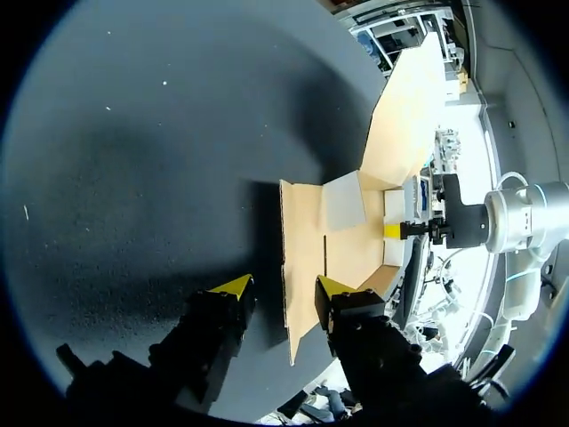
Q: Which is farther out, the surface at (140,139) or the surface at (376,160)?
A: The surface at (376,160)
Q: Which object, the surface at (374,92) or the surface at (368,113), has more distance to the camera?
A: The surface at (374,92)
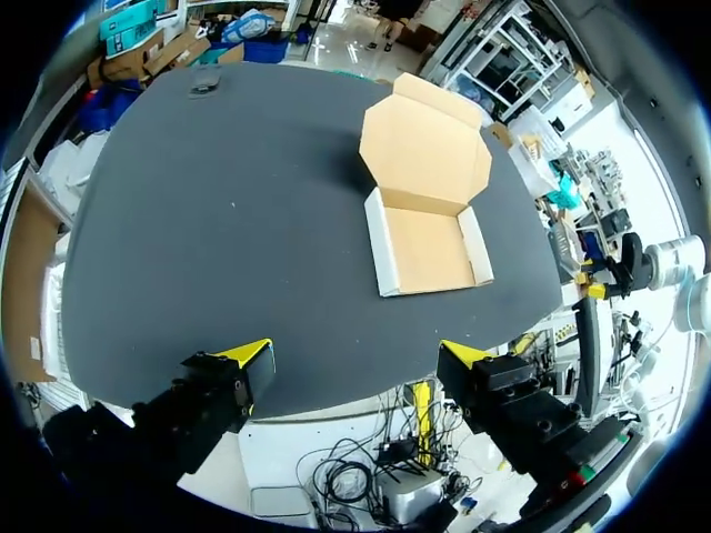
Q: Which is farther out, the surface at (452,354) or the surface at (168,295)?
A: The surface at (168,295)
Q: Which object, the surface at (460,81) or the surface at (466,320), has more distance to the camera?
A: The surface at (460,81)
